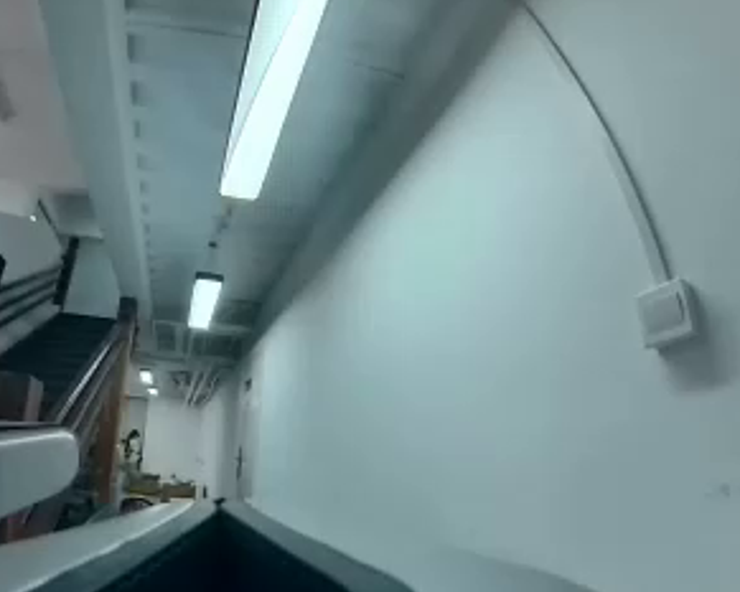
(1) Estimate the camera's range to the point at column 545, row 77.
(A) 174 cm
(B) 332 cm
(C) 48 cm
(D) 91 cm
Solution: (D)
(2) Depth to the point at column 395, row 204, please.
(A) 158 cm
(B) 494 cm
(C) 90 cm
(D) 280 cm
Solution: (A)
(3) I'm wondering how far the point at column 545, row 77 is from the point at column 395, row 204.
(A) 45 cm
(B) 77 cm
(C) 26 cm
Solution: (B)
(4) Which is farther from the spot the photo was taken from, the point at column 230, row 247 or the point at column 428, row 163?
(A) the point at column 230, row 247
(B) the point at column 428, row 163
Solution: (A)
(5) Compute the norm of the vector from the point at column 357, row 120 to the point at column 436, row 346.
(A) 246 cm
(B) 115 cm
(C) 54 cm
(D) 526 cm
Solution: (B)
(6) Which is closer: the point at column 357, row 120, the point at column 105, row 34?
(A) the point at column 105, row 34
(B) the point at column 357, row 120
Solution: (A)
